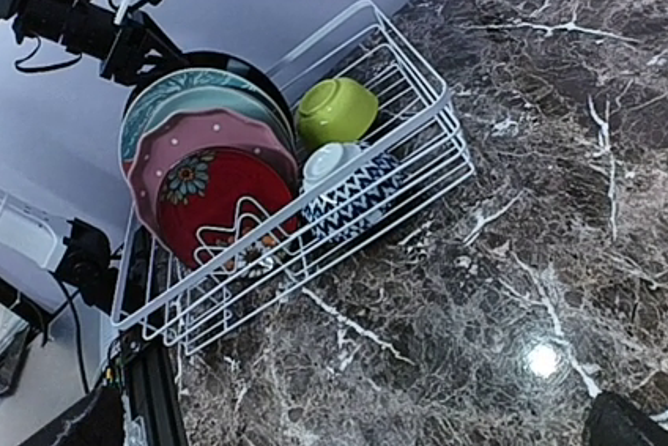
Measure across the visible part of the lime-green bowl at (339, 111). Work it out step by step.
Physical size ≈ 9.6 cm
Edge pixels: (298, 117), (377, 104)
Apparent size = sqrt((377 - 298)^2 + (117 - 104)^2) = 80 px
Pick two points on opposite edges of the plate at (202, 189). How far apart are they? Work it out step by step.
Physical size ≈ 9.1 cm
Edge pixels: (186, 156), (234, 226)
Apparent size = sqrt((234 - 186)^2 + (226 - 156)^2) = 85 px
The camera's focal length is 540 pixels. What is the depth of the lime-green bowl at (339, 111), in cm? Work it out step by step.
Distance from the camera = focal length * physical size / apparent size = 540 * 9.6 / 80 = 64.8 cm
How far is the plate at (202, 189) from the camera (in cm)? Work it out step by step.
Distance from the camera = focal length * physical size / apparent size = 540 * 9.1 / 85 = 57.8 cm
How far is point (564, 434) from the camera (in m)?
0.301
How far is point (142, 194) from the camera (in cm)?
57.7
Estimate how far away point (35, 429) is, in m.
0.651
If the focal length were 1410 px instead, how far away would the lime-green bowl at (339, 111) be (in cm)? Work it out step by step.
Distance from the camera = focal length * physical size / apparent size = 1410 * 9.6 / 80 = 169.2 cm
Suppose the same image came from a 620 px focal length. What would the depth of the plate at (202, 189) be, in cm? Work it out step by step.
Distance from the camera = focal length * physical size / apparent size = 620 * 9.1 / 85 = 66.4 cm
